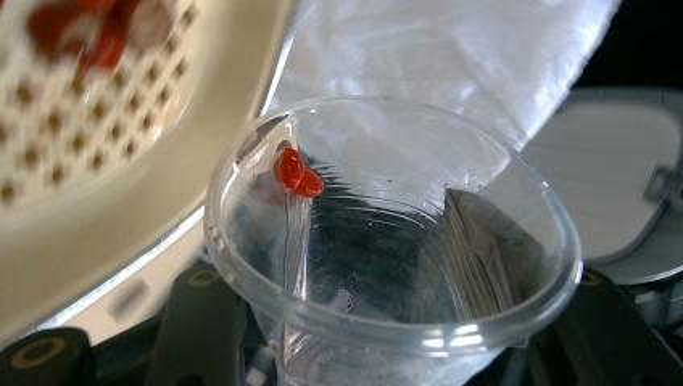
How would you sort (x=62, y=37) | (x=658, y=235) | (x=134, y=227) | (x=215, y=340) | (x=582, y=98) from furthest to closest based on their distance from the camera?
1. (x=582, y=98)
2. (x=658, y=235)
3. (x=134, y=227)
4. (x=62, y=37)
5. (x=215, y=340)

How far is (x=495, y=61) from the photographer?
0.180 m

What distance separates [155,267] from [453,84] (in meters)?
0.393

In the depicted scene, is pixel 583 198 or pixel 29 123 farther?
pixel 583 198

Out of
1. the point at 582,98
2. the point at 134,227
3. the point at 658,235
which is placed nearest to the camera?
the point at 134,227

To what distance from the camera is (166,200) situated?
0.132 metres

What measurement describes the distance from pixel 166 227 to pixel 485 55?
0.560 ft

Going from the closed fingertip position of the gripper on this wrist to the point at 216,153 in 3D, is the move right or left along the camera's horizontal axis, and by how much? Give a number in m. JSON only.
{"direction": "left", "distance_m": 0.059}

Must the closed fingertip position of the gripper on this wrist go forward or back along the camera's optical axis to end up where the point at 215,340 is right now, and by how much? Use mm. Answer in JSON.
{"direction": "back", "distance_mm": 57}

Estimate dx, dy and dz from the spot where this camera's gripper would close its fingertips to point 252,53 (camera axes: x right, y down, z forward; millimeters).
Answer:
(-42, -58, 16)

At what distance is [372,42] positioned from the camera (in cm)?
20.0

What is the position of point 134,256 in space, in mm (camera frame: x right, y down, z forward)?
(-69, 21, 116)

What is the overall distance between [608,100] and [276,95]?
0.324 meters

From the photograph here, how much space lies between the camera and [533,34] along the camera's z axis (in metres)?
0.169

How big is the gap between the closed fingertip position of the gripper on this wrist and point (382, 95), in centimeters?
12.1

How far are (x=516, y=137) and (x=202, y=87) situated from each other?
0.161 m

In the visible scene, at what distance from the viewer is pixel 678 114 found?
0.322m

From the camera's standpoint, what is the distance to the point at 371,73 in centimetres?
20.9

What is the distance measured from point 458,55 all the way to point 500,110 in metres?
0.037

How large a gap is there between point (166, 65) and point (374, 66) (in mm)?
123

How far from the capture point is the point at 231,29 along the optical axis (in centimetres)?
12.5

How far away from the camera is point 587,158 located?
0.335m

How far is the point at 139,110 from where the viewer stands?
11.8 cm

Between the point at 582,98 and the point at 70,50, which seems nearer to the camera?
the point at 70,50

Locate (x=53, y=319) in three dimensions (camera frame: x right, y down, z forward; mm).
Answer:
(-77, 34, 94)

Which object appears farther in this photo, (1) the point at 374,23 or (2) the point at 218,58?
(1) the point at 374,23

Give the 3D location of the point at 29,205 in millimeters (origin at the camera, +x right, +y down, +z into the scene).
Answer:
(-90, 4, 100)
